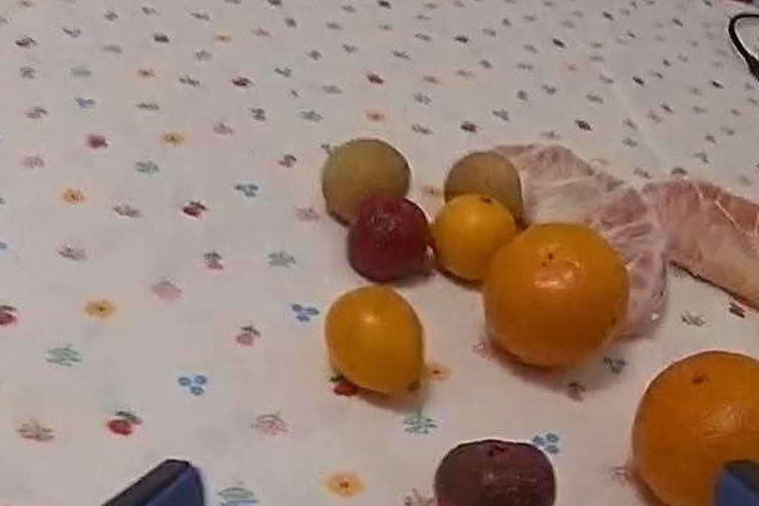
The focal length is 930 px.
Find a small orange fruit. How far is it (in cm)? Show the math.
Position in the image: (470, 228)
Opposite edges: (443, 269), (495, 199)
Apparent size = sqrt((495 - 443)^2 + (269 - 199)^2) = 87 px
Actual size: about 2.5 cm
Depth = focal length * actual size / apparent size = 930 * 2.5 / 87 = 26.7 cm
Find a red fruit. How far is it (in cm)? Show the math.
Position in the image: (386, 234)
Opposite edges: (347, 238), (430, 238)
Apparent size = 430 - 347 = 83 px
Actual size: about 2.3 cm
Depth = focal length * actual size / apparent size = 930 * 2.3 / 83 = 25.8 cm
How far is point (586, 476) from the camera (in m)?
0.225
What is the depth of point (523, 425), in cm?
23.3
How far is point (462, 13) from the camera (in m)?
0.454
